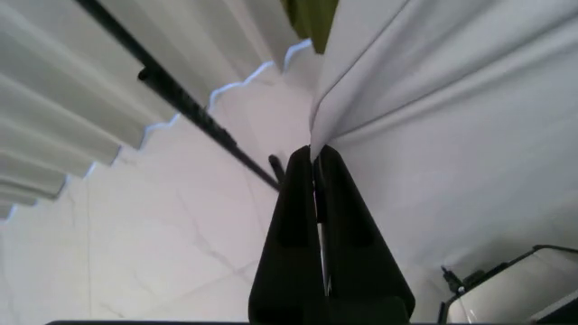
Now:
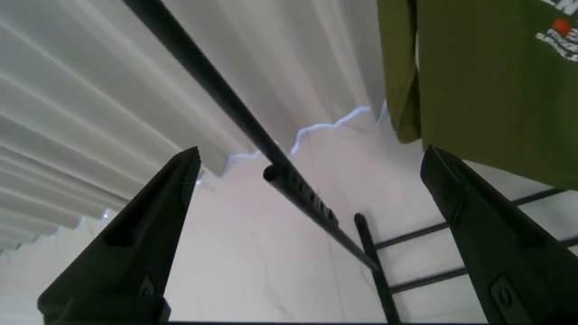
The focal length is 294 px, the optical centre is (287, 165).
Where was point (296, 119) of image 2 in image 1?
[207, 80]
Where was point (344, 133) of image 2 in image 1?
[254, 88]
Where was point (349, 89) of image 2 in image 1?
[251, 44]
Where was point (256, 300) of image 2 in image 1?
[190, 252]
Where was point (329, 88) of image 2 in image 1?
[231, 45]
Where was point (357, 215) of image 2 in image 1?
[271, 156]
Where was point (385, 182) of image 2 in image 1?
[293, 125]
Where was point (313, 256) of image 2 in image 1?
[238, 201]
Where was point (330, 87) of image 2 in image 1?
[231, 43]
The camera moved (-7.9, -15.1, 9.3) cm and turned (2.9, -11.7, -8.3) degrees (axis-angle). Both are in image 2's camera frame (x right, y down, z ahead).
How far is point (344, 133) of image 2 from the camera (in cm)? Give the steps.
Same point in image 1: (254, 88)
Lens distortion: small
Corrected for the turn = (254, 88) rotated by (-2.9, 11.7, 8.3) degrees = (324, 104)
Disparity in y = 104 - 133 = -29 px
Pixels from centre = 104 - 165 = -61 px
Depth = (focal length * move down - pixels from centre * move ahead) / disparity = (294 * (-15.1) - (-61) * 9.3) / (-29) = (-4439.4 - (-567.3)) / (-29) = -3872.1 / (-29) = 133.5 cm
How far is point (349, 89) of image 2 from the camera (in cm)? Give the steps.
Same point in image 1: (251, 44)
Lens distortion: small
Corrected for the turn = (251, 44) rotated by (-2.9, 11.7, 8.3) degrees = (328, 61)
Disparity in y = 61 - 89 = -28 px
Pixels from centre = 61 - 165 = -104 px
Depth = (focal length * move down - pixels from centre * move ahead) / disparity = (294 * (-15.1) - (-104) * 9.3) / (-28) = (-4439.4 - (-967.2)) / (-28) = -3472.2 / (-28) = 124.0 cm
